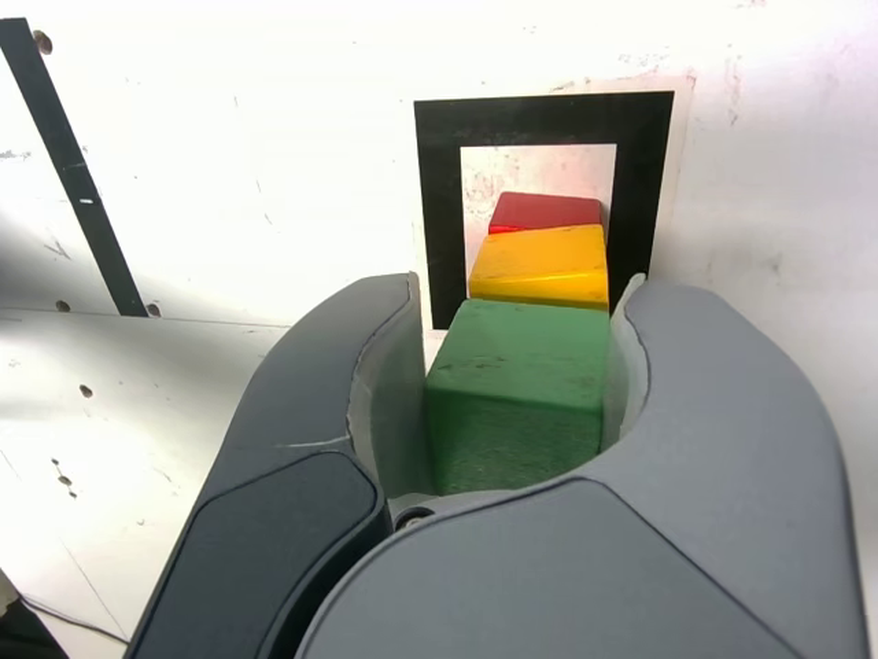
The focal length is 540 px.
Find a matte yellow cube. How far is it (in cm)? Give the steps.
Pixel: (543, 267)
Opposite edges: (473, 267), (605, 267)
Apparent size = 605 − 473 = 132 px
Physical size ≈ 4.0 cm
Depth = focal length × physical size / apparent size = 540 × 4.0 / 132 = 16.4 cm
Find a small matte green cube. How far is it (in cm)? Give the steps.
Pixel: (516, 374)
Opposite edges: (427, 394), (601, 407)
Apparent size = √((601 − 427)² + (407 − 394)²) = 174 px
Physical size ≈ 3.8 cm
Depth = focal length × physical size / apparent size = 540 × 3.8 / 174 = 11.8 cm
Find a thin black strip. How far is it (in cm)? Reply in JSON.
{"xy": [92, 216], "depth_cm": 27.9}
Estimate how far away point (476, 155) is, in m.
0.220
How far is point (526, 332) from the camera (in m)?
0.138
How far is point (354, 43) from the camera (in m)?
0.208
